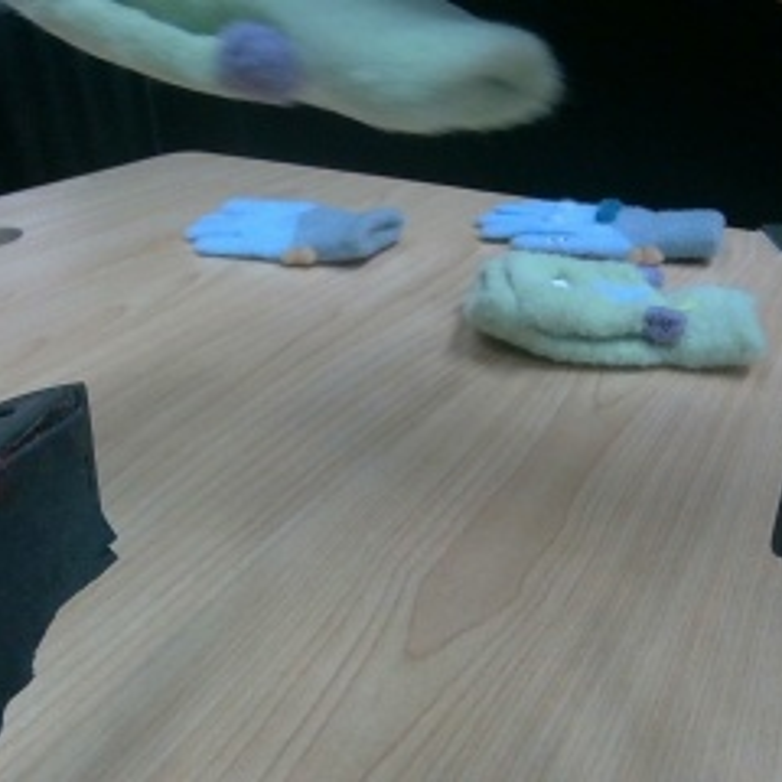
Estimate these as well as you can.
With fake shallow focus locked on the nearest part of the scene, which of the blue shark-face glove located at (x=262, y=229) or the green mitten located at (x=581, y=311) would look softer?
The blue shark-face glove.
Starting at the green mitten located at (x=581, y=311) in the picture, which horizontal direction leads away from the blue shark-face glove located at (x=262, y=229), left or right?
Right.
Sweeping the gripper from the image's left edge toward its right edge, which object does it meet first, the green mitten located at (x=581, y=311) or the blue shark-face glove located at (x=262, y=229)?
The blue shark-face glove.
